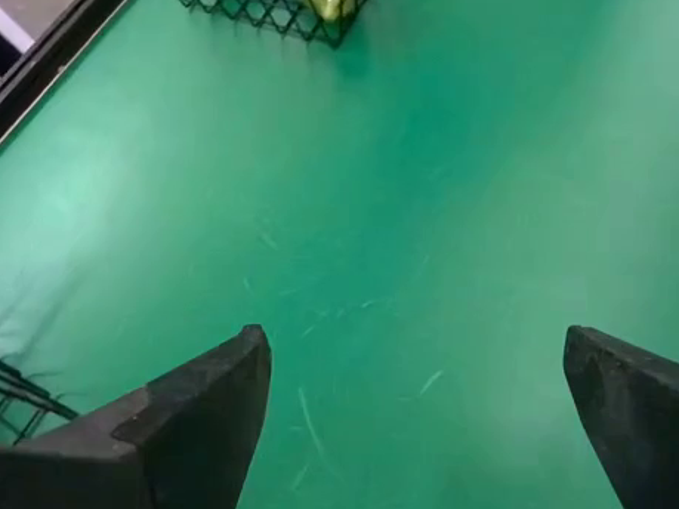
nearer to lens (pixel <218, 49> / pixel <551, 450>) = pixel <551, 450>
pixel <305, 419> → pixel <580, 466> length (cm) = 16
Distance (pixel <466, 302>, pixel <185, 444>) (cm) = 24
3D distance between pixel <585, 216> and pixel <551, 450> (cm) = 15
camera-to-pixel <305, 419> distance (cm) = 29
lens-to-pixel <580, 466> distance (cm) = 25
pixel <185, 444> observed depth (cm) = 7
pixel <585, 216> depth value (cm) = 30
